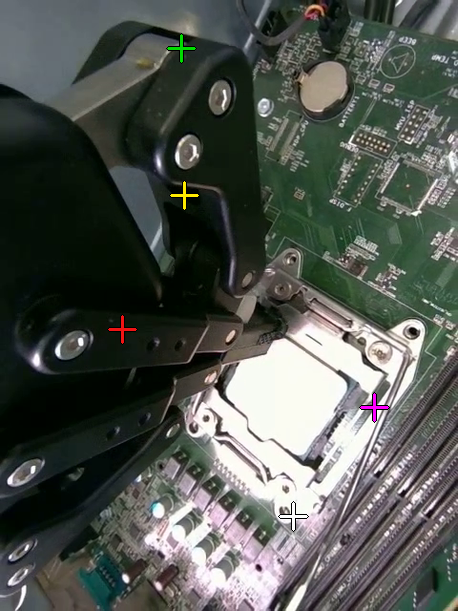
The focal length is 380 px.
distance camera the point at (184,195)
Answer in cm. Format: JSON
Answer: {"result_cm": 9.7}
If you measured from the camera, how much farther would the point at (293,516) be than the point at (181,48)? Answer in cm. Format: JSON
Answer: {"result_cm": 9.0}
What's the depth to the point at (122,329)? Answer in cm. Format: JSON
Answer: {"result_cm": 7.4}
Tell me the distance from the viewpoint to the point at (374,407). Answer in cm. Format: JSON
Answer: {"result_cm": 14.6}
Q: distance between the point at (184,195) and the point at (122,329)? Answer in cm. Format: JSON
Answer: {"result_cm": 4.1}
